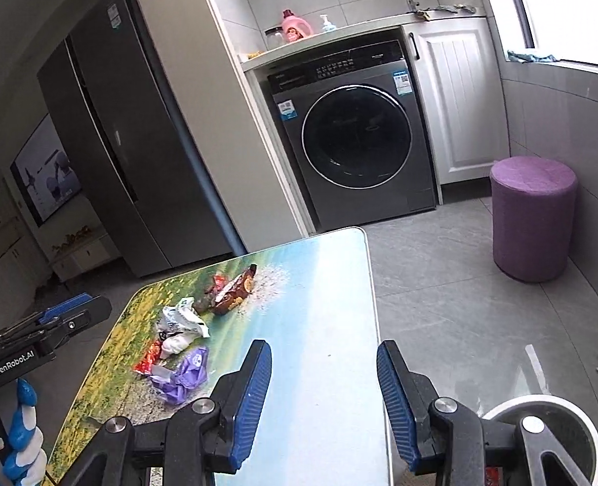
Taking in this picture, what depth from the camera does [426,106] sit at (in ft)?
3.81

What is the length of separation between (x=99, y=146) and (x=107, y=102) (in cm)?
27.7

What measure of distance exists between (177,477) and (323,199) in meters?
1.43

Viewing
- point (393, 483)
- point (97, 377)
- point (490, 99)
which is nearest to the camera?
point (393, 483)

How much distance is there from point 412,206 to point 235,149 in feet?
2.84

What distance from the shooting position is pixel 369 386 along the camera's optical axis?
27.8 centimetres

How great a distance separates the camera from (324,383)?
303mm

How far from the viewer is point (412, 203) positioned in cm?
138.1

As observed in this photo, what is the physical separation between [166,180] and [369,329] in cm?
144.5

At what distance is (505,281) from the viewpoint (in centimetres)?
85.9

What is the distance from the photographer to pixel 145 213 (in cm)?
163.1

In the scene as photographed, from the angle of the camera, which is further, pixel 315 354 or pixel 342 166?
pixel 342 166

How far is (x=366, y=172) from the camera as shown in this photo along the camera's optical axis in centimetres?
133.4

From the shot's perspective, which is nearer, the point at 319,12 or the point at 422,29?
the point at 422,29

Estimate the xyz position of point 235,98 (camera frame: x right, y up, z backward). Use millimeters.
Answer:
(-280, 621, -1182)

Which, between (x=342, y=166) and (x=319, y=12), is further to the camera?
(x=319, y=12)

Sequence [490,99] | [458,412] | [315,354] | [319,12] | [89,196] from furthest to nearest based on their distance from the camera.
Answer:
1. [89,196]
2. [319,12]
3. [490,99]
4. [315,354]
5. [458,412]

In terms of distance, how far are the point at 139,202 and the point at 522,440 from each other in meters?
1.86

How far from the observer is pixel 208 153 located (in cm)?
133.7

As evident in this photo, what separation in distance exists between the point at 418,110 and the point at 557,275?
2.843 feet

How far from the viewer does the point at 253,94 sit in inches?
48.64

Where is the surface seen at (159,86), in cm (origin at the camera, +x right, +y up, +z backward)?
(-68.1, 76.7, -122.0)

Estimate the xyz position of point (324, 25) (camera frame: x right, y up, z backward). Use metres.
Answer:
(0.106, 1.178, -1.331)
